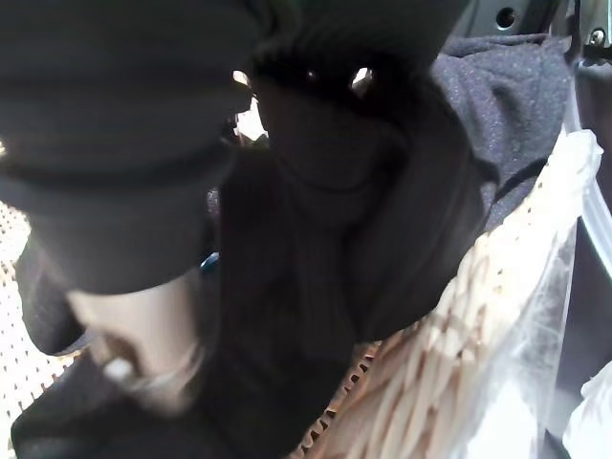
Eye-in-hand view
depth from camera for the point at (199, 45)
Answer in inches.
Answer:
2.1in.
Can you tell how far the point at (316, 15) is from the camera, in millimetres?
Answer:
Somewhere near 67mm.
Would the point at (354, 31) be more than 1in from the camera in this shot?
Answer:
yes
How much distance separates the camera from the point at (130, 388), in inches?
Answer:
3.8in or so.
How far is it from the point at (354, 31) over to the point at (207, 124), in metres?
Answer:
roughly 0.042m
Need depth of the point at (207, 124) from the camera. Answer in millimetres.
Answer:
Roughly 64mm.
